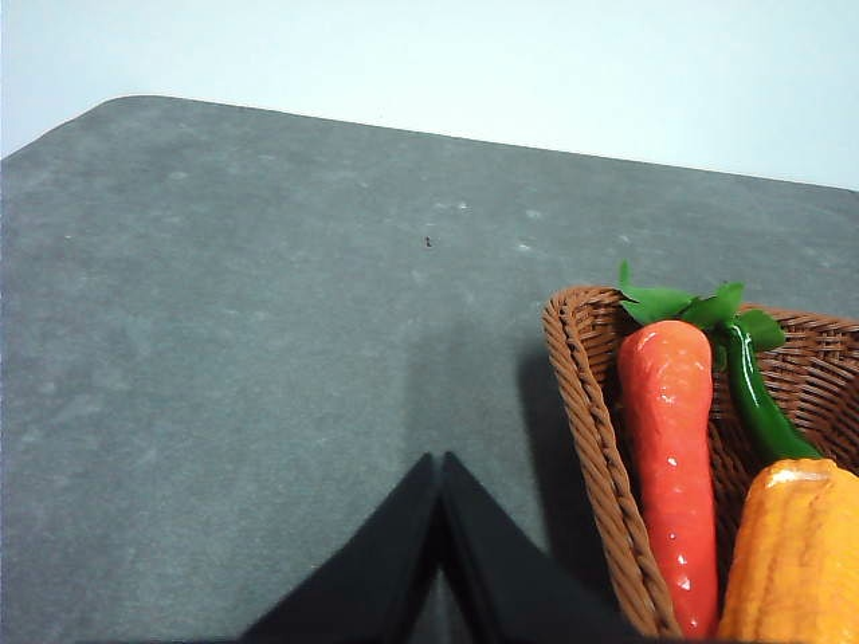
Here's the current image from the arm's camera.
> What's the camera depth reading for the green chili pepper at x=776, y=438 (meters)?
The depth is 0.278 m.
